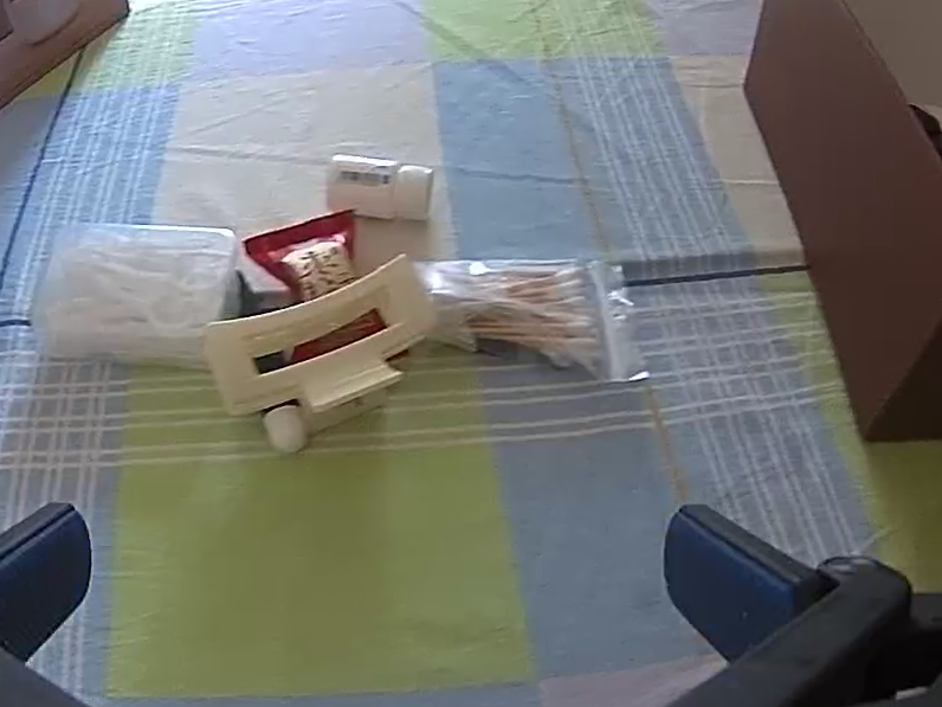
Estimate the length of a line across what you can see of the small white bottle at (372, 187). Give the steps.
True span ≈ 4.8 cm
Edges: (326, 181), (432, 197)
Span in pixels = sqrt((432 - 326)^2 + (197 - 181)^2) = 107 px
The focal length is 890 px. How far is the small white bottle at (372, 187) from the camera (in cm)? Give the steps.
Distance = focal length * true span / span in pixels = 890 * 4.8 / 107 = 39.9 cm
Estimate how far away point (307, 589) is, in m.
0.297
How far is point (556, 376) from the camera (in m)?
0.357
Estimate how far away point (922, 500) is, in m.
0.306
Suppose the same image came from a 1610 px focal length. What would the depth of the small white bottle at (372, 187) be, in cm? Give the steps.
Distance = focal length * true span / span in pixels = 1610 * 4.8 / 107 = 72.2 cm
